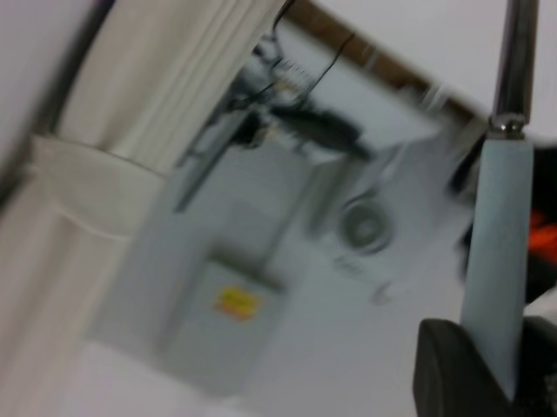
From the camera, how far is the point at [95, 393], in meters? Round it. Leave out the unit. 3.5
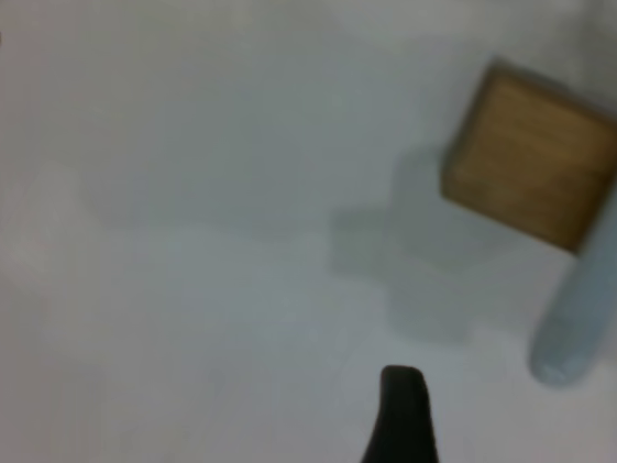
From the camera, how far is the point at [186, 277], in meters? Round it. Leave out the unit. 0.2
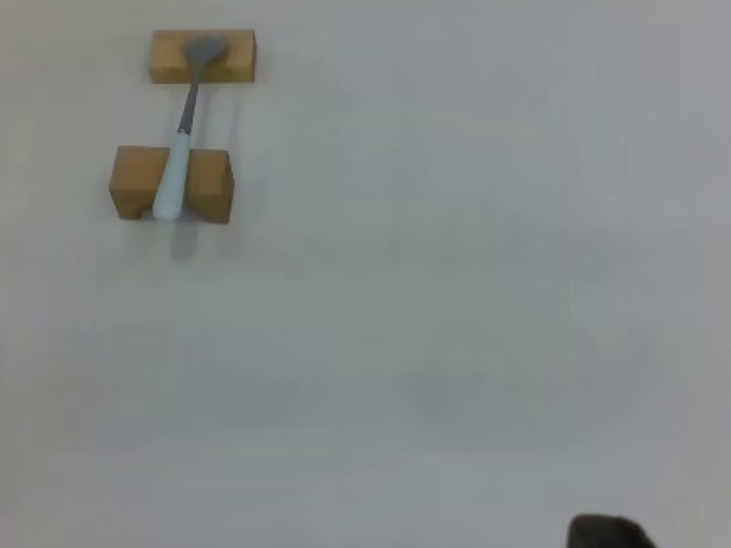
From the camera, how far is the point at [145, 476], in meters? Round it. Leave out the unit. 0.5
